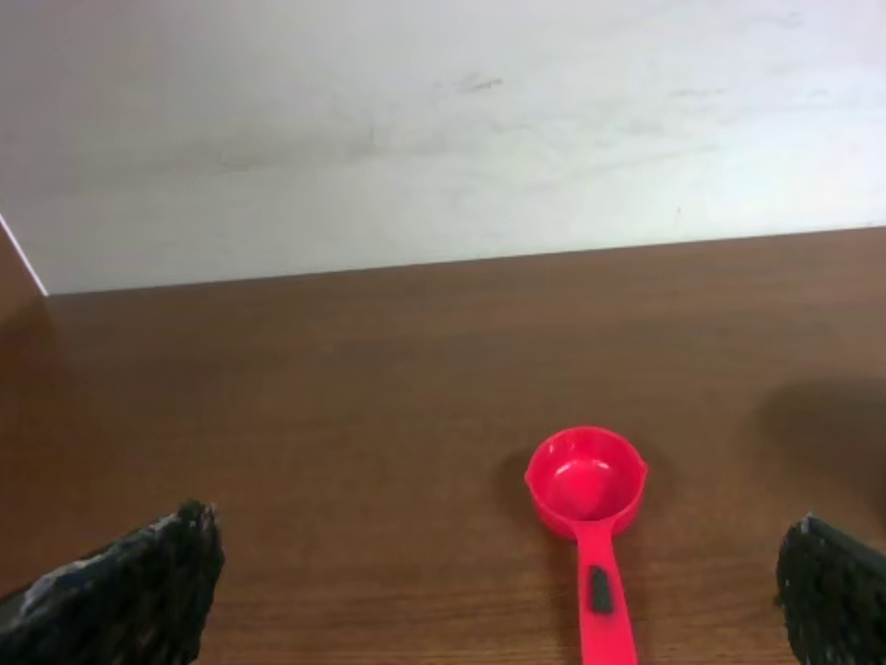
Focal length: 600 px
Prompt: In this wrist-cam shot, is the red scoop near (591, 503) on the left or the right side of the fingers? Answer in JSON.
Response: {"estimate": "right"}

Prompt: How much more forward travel do the fingers need to be level with the red scoop near (591, 503)? (in centimetres) Answer in JSON.
Response: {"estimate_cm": 17.2}

